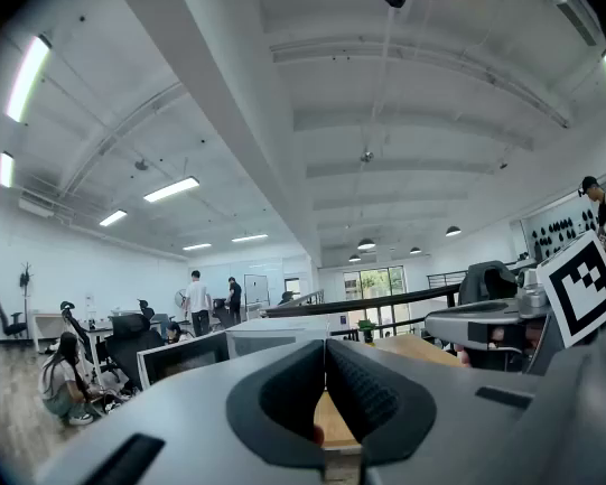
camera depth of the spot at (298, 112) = 8.4 feet
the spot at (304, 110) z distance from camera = 8.2 feet
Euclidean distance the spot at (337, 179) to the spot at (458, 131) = 10.4 feet
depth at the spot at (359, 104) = 7.8 feet
